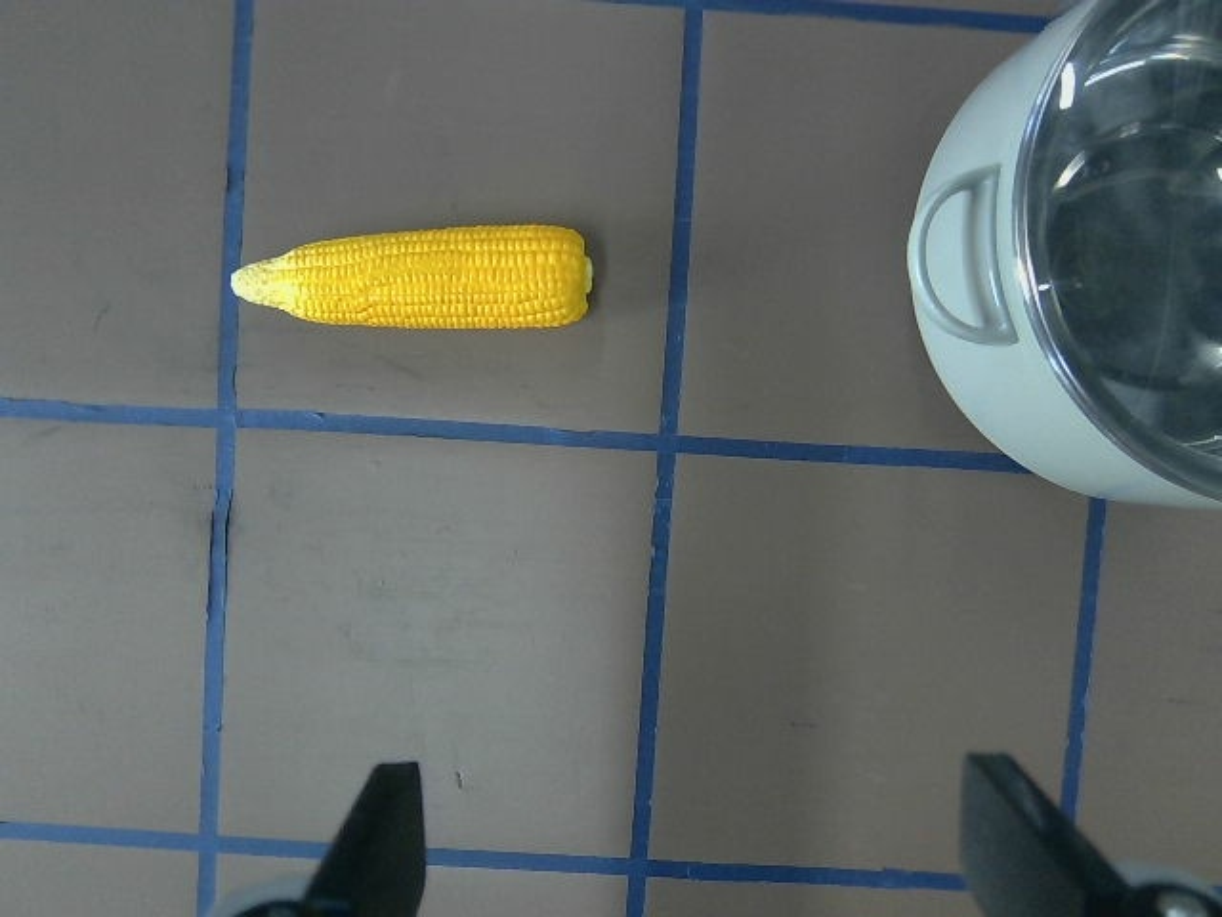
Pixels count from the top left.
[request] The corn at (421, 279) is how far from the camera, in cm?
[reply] 43.3 centimeters
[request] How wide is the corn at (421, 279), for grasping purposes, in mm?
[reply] 48 millimeters
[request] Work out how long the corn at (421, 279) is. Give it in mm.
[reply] 184 millimeters
